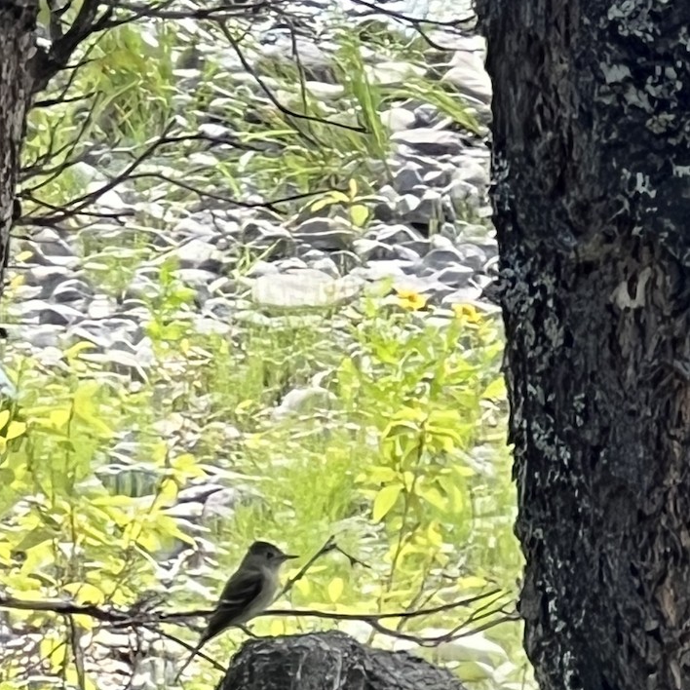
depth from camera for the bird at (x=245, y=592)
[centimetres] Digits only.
220.8

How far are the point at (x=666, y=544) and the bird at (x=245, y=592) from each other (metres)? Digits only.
0.787

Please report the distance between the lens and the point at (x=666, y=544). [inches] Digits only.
57.6

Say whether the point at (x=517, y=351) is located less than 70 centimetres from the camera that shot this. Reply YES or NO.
NO

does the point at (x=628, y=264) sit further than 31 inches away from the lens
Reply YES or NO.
YES

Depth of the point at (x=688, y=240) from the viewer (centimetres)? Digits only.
143.8

